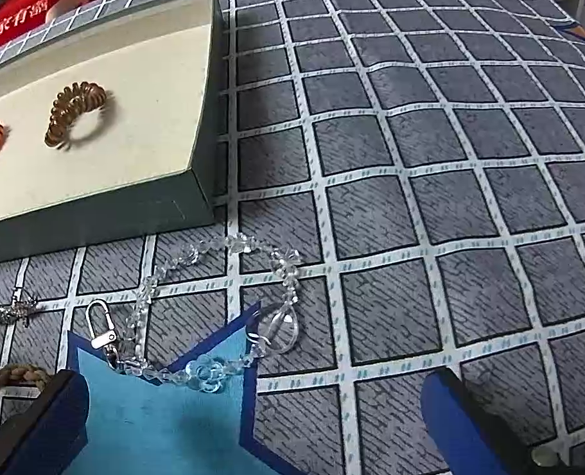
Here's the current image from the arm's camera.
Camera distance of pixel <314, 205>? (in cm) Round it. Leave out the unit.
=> 17
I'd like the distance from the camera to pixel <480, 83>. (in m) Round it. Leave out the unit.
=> 0.21
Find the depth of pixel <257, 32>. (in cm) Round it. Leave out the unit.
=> 27
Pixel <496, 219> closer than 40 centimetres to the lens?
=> yes
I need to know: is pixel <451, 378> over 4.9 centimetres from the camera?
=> yes
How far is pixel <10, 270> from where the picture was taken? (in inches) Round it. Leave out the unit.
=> 7
